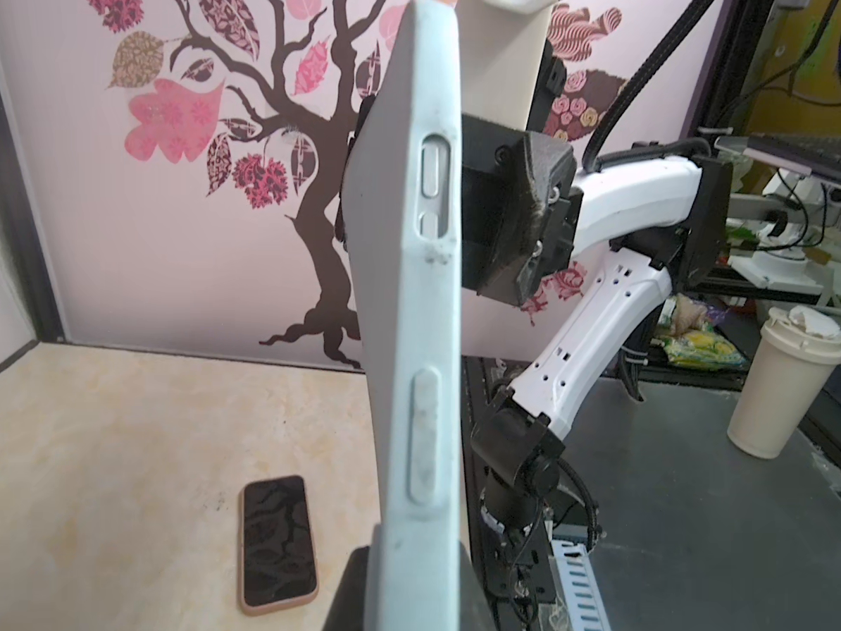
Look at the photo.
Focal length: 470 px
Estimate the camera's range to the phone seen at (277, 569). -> Roughly 47.7 cm.
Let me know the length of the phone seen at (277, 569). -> It measures roughly 14.1 cm.
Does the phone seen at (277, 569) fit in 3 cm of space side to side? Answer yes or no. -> No
